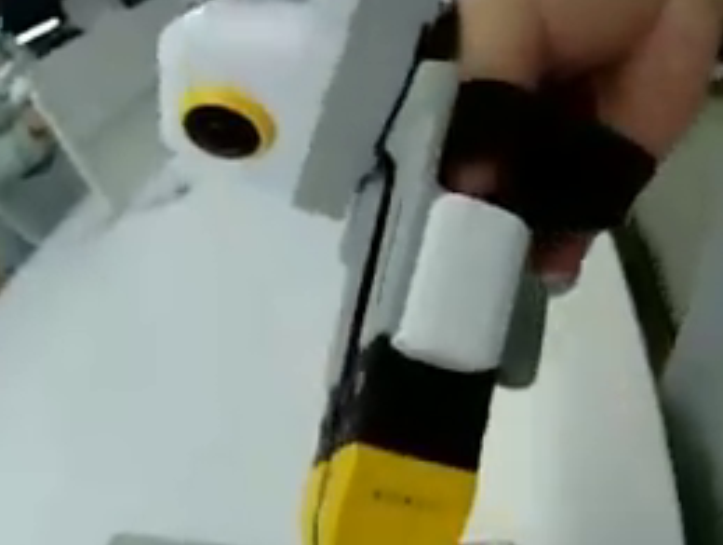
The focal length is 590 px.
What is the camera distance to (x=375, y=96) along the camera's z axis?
0.472 feet

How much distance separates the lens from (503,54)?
0.462ft

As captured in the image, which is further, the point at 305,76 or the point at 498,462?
the point at 498,462

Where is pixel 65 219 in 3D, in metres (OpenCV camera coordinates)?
(-0.774, -0.170, 1.435)

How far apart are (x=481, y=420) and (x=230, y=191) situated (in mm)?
891

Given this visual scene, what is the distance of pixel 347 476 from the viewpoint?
10.8cm

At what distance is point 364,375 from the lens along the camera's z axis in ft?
0.385

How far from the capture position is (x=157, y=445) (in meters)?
0.484

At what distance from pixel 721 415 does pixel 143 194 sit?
1115 mm

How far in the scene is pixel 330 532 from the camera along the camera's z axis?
0.107 m

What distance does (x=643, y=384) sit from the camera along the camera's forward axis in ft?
1.120

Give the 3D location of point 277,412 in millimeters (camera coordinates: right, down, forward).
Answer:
(-66, 109, 455)

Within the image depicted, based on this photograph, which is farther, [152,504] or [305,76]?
[152,504]

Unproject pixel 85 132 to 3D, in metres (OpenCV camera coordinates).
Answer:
(-0.545, -0.303, 1.086)

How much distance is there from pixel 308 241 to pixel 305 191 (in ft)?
1.651

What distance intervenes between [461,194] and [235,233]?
2.290ft

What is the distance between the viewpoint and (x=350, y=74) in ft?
0.457

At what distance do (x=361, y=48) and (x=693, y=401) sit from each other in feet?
0.932

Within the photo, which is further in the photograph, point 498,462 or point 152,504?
point 152,504

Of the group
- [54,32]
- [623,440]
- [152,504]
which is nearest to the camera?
[623,440]

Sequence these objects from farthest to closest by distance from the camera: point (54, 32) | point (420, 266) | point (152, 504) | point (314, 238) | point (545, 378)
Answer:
1. point (54, 32)
2. point (314, 238)
3. point (152, 504)
4. point (545, 378)
5. point (420, 266)

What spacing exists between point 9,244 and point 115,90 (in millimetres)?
506

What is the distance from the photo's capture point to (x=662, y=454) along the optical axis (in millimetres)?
296
